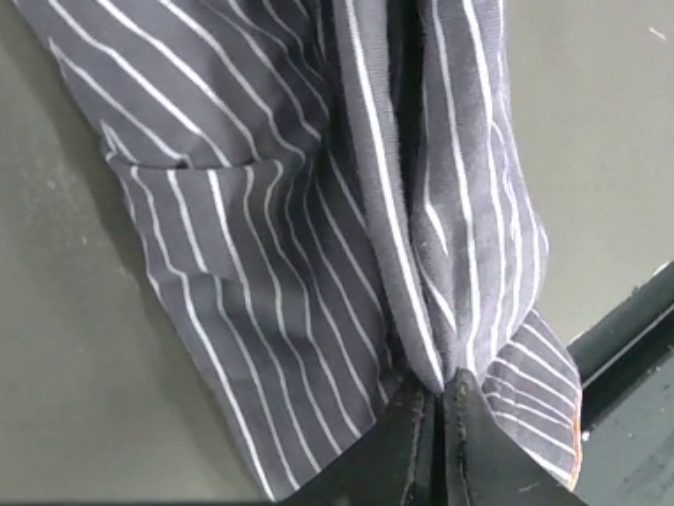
Range to the spot at 666,348? Approx. 28.4 cm
how far behind the spot at 424,457, depth-wise, is the spot at 152,6? Approx. 3.8 cm
distance camera the spot at 295,247 Approx. 15.8 cm
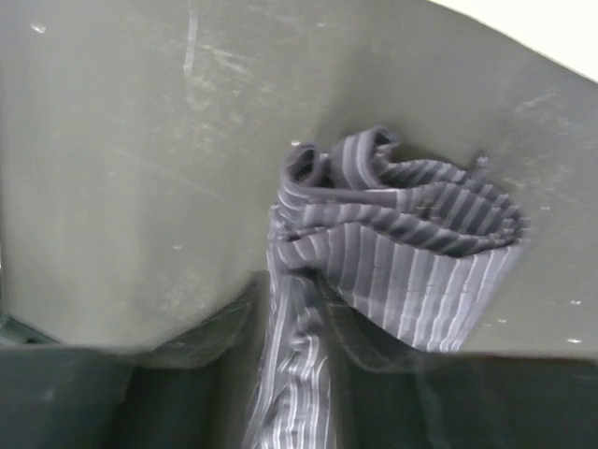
Range to the spot at 7,217? Approx. 23.2 cm
how far behind the spot at 508,57, depth-wise, is the spot at 7,214? Approx. 11.1 cm
distance camera the spot at 495,202 Approx. 13.6 cm
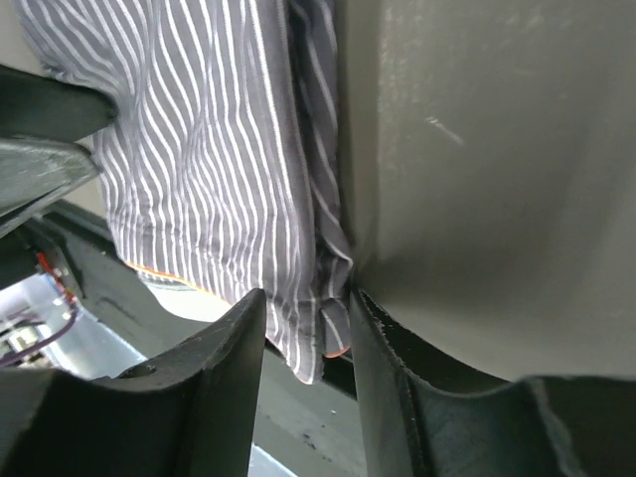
Range to the spot at 202,361? Approx. 7.9 cm
how far behind the spot at 308,122, depth-wise, is the spot at 161,249? Approx. 7.8 cm
distance camera the spot at 174,264 Approx. 18.7 cm
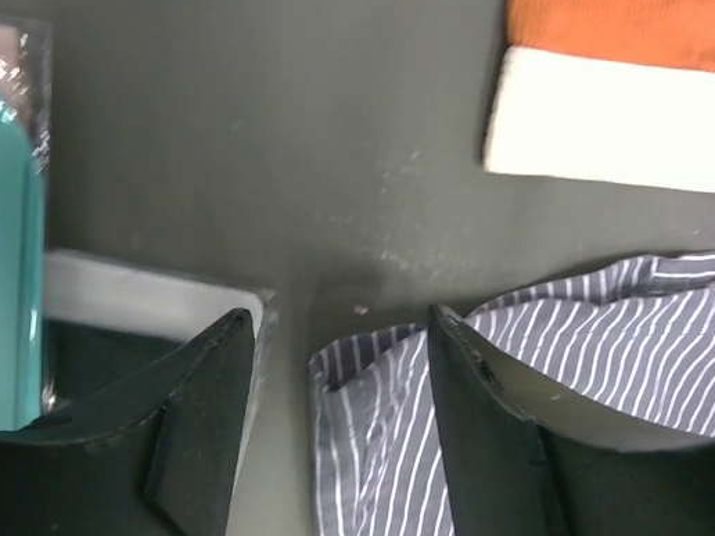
Range to the spot at 373,231? Approx. 16.0 cm
distance camera the spot at 538,136 Approx. 16.4 cm
